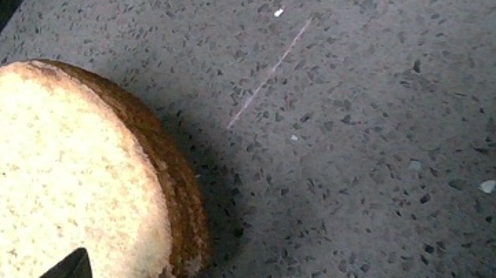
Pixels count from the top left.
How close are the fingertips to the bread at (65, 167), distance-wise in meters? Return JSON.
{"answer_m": 0.076}
